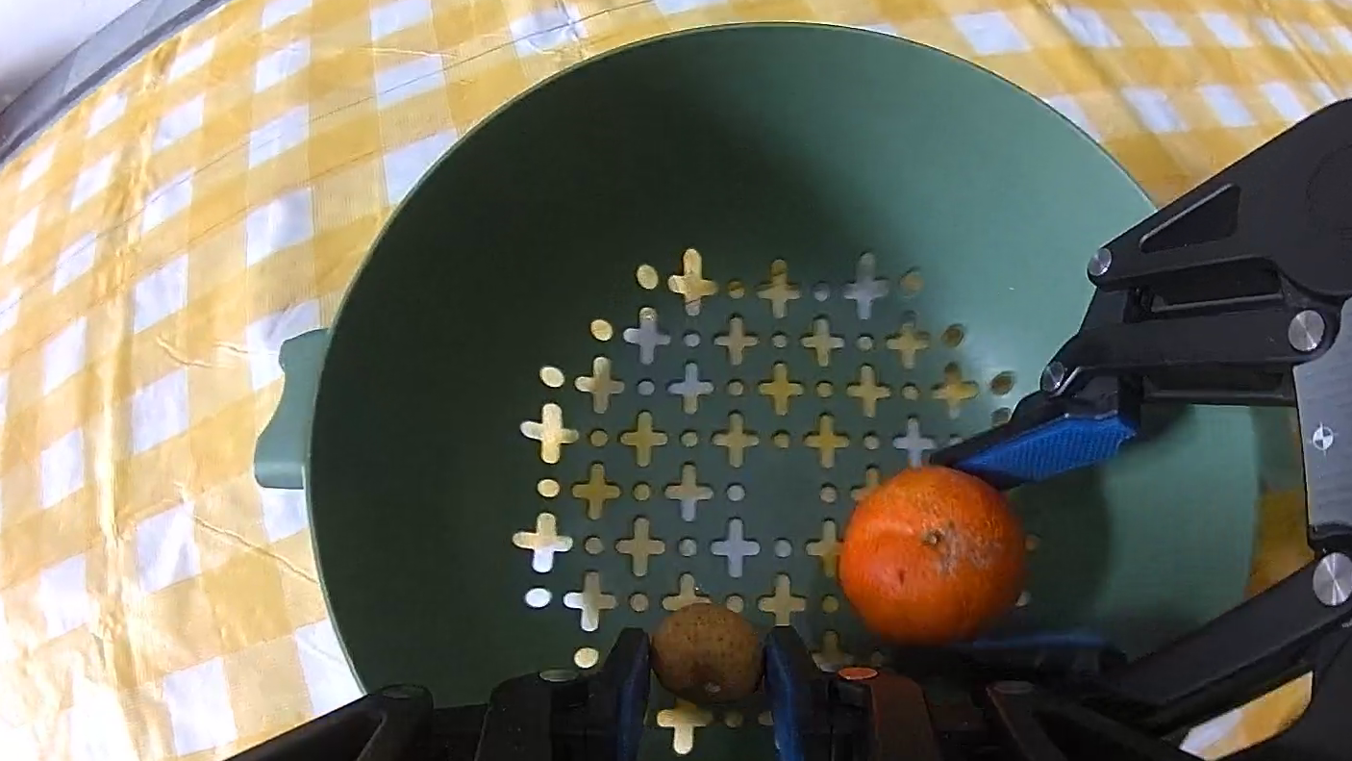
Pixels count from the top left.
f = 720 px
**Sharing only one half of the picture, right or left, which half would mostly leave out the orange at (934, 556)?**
left

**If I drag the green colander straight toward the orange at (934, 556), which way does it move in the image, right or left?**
right

